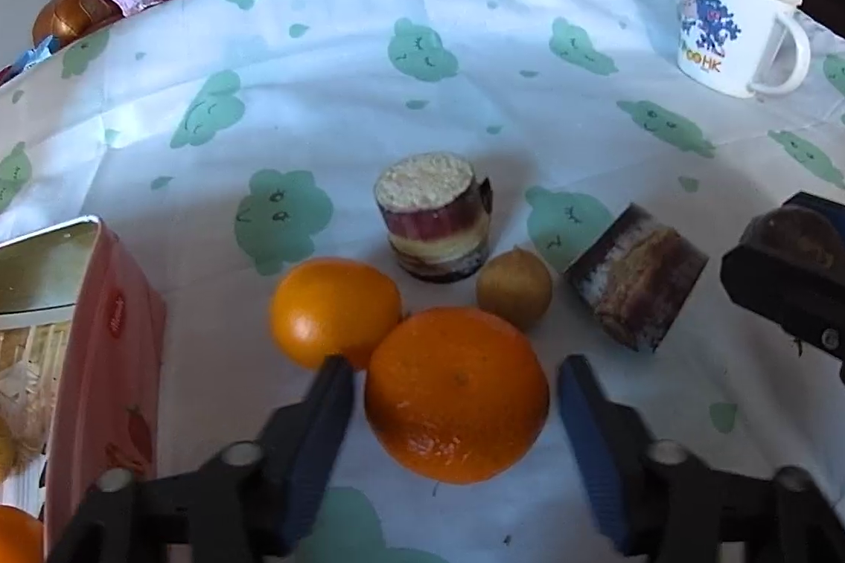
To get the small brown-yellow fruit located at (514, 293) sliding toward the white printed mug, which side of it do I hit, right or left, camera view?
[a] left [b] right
a
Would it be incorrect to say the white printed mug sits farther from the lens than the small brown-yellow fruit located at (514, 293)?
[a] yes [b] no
b
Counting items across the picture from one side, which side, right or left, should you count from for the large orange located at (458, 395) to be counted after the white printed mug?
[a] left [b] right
b
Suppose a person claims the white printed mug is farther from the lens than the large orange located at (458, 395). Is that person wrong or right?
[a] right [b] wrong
a
